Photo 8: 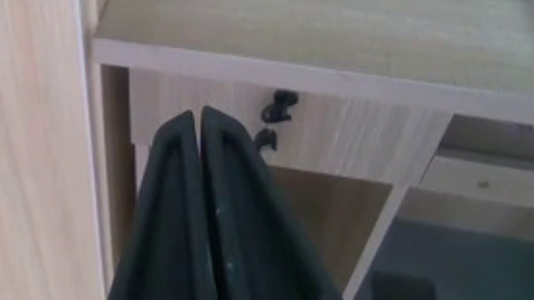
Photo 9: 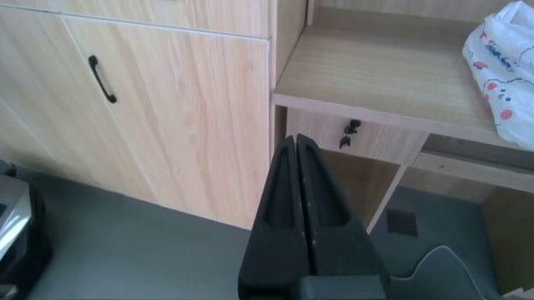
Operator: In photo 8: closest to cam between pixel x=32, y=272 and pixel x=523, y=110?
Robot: Pixel x=523, y=110.
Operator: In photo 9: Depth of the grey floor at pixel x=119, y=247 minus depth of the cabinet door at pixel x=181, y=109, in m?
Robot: Approx. 0.33 metres.
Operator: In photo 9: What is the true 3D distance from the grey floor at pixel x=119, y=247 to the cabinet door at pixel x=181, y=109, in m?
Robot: Approx. 0.61 metres.
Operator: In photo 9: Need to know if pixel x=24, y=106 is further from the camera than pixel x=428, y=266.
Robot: No.
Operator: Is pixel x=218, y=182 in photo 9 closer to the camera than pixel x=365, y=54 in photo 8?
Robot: No.
